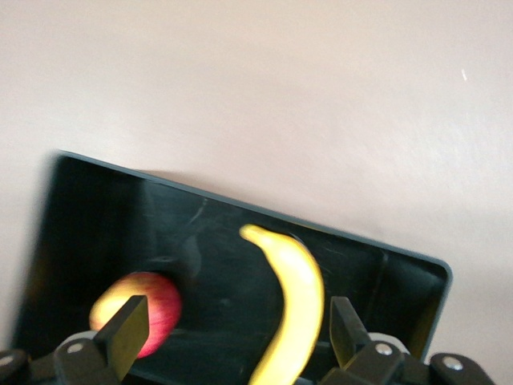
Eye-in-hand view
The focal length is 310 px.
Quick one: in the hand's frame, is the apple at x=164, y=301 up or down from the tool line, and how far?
down: 1.9 inches
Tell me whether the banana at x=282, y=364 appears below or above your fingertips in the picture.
below
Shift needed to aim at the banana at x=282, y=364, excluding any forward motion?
right: 1.3 inches, down: 4.3 inches
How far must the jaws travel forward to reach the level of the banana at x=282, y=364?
around 4.8 inches
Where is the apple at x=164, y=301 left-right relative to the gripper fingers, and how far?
left: 3.1 inches
